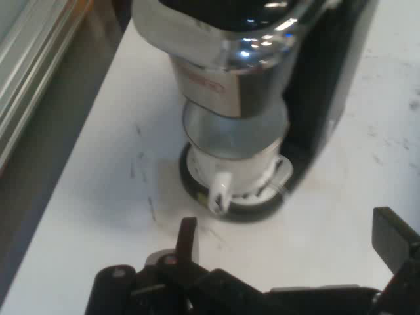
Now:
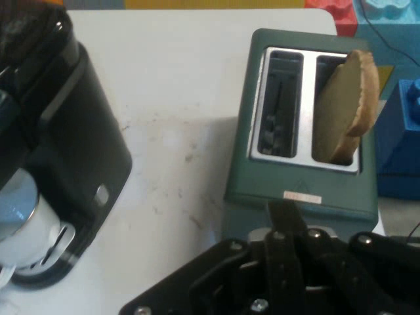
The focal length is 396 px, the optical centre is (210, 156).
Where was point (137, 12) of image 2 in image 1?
out of view
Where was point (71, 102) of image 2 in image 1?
out of view
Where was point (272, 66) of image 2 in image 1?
out of view
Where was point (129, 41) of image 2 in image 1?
out of view
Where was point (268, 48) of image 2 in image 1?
out of view
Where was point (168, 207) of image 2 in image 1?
[391, 159]
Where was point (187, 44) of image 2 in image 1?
out of view
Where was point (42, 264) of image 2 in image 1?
[257, 196]
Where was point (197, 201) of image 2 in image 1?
out of view
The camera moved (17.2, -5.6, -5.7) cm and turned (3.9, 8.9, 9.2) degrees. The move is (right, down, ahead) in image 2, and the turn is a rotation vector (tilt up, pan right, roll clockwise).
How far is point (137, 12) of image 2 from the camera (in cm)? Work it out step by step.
In image 1: out of view, so can't triangulate
Depth: about 69.4 cm
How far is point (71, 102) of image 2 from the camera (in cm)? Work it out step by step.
In image 1: out of view, so can't triangulate
Depth: about 35.7 cm
